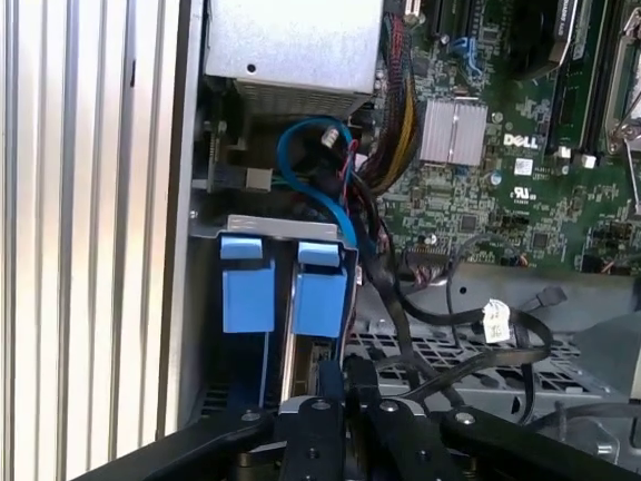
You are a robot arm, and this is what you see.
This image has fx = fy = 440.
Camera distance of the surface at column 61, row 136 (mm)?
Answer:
It's roughly 313 millimeters from the lens.
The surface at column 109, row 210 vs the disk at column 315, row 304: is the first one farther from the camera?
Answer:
Yes
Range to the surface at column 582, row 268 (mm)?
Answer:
I'd say 342 millimeters.
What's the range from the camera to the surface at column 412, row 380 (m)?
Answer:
About 0.251 meters.
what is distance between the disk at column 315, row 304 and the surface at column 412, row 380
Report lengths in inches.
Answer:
4.0 inches or so.
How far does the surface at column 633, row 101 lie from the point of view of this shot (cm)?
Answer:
Estimated at 30.3 centimeters.
